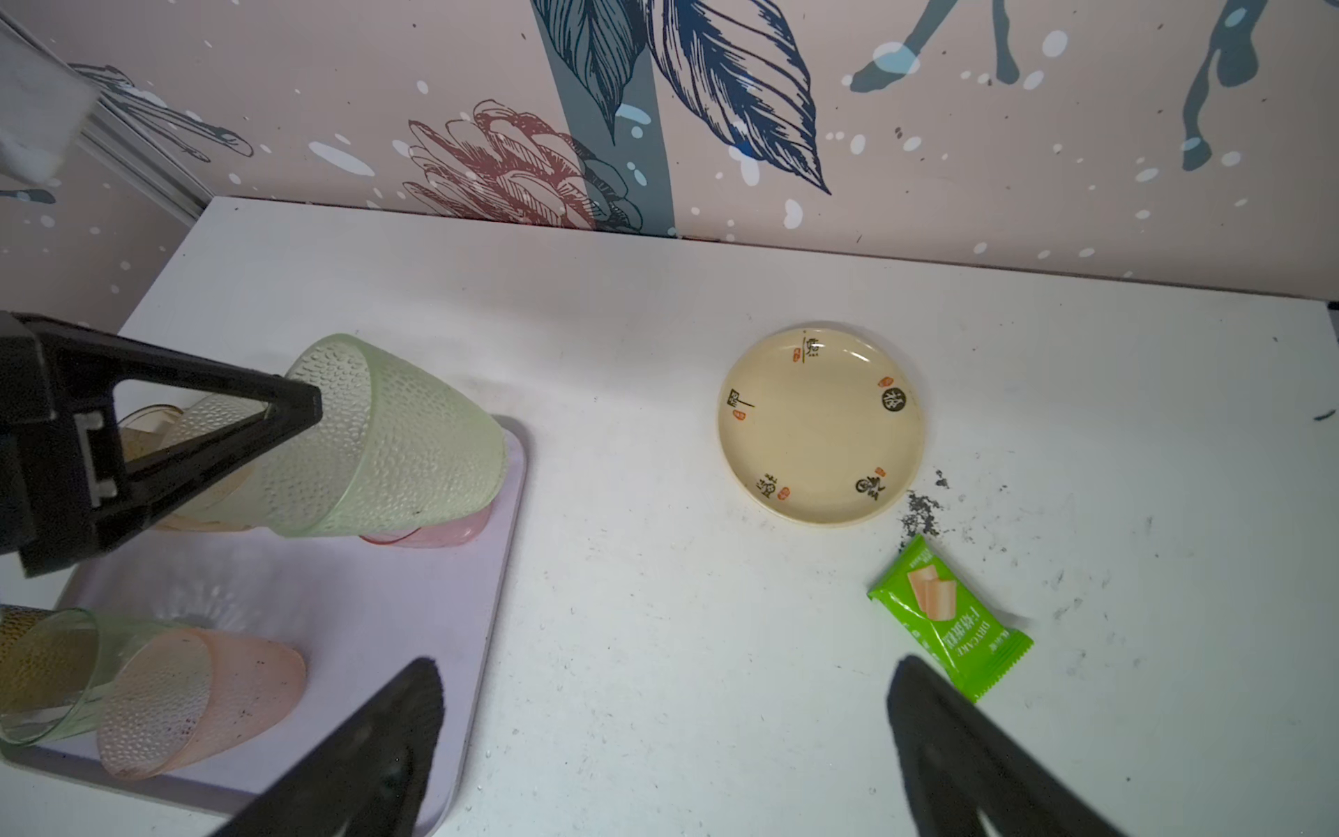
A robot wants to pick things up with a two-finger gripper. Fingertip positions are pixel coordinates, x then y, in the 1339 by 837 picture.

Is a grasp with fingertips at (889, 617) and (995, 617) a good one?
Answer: No

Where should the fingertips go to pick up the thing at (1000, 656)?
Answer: [[909, 657], [973, 579]]

